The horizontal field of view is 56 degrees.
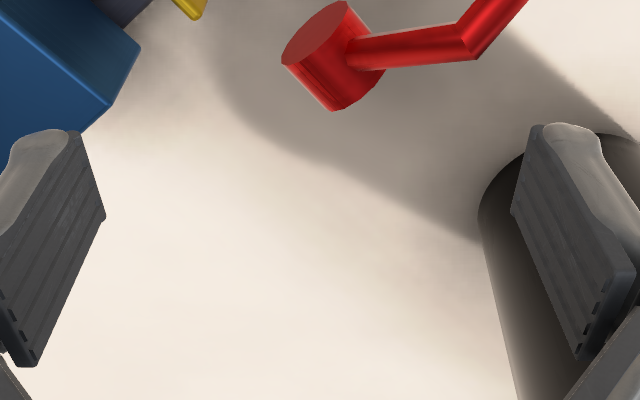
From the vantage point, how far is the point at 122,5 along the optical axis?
8.20 inches

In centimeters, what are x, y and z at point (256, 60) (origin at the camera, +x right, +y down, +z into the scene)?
(-2.5, -5.5, 23.5)

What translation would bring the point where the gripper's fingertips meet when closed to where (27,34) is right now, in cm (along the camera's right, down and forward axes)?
(-8.1, -4.1, 3.5)

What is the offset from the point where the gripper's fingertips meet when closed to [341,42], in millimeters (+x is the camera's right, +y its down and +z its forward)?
(9, -37, 29)

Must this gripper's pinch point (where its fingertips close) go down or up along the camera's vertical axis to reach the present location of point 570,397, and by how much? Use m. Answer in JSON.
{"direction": "down", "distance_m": 0.033}

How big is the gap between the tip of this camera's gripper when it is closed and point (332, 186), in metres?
0.139

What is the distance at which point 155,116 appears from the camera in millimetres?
251

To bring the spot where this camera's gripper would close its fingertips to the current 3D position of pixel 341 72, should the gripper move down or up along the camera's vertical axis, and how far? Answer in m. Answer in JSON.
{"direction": "up", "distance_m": 0.029}

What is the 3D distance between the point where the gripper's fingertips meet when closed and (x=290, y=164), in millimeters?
131

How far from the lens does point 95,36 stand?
0.646ft

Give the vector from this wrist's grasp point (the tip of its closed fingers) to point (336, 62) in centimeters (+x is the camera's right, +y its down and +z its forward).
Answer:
(0.8, -3.2, 3.1)

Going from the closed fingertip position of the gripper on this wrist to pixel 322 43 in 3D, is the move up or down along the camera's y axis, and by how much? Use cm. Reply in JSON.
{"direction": "up", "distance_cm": 3.6}

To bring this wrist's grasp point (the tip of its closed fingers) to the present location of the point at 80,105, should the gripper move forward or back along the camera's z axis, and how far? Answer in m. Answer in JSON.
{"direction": "forward", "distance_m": 0.049}

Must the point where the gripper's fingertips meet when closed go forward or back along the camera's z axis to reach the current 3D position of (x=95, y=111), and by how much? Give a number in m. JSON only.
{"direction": "forward", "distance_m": 0.051}

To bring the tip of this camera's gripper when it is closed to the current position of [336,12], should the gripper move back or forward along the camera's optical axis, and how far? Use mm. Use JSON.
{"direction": "forward", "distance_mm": 36}

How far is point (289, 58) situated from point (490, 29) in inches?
2.54

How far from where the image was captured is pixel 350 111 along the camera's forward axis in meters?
0.249

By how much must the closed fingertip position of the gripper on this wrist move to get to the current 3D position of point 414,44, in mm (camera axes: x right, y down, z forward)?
(25, -30, 5)
